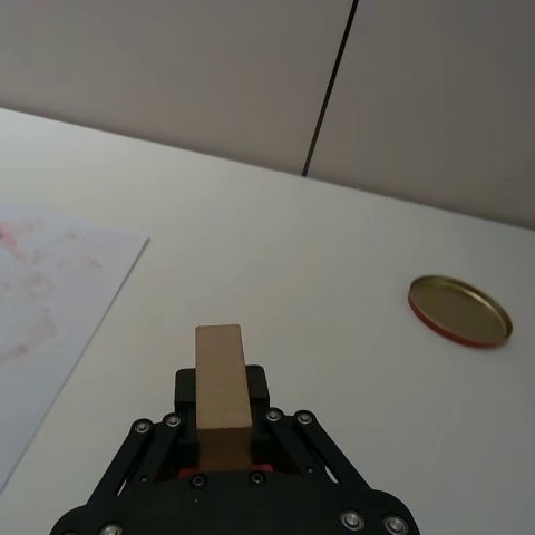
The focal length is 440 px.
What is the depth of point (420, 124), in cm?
41.8
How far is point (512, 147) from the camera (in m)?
0.41
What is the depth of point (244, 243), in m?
0.33
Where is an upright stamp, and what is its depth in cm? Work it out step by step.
Position in the image: (220, 385)
Edges: (196, 398), (249, 396)
Size in the image = √((249 - 196)² + (398 - 396)²) = 53 px
True size ≈ 1.8 cm
Distance from the camera = focal length × true size / size in the image = 440 × 1.8 / 53 = 14.9 cm
